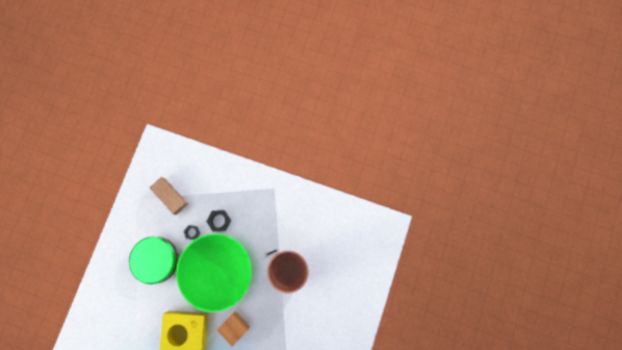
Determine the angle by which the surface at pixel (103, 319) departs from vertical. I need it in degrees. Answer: 90°
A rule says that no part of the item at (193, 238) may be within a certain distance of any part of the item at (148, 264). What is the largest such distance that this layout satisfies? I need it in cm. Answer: 2.5 cm
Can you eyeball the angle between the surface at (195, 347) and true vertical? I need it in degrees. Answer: 89°
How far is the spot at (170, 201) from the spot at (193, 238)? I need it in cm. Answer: 8.0 cm
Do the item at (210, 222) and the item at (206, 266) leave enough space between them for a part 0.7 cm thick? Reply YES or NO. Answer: YES
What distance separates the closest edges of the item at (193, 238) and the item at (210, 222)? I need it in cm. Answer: 2.1 cm
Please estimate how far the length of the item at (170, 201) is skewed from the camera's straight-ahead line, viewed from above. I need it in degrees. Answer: 45°
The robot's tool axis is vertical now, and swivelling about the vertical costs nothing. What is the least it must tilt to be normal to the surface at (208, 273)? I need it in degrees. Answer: 1°
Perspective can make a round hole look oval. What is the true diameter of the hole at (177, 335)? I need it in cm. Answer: 3.6 cm
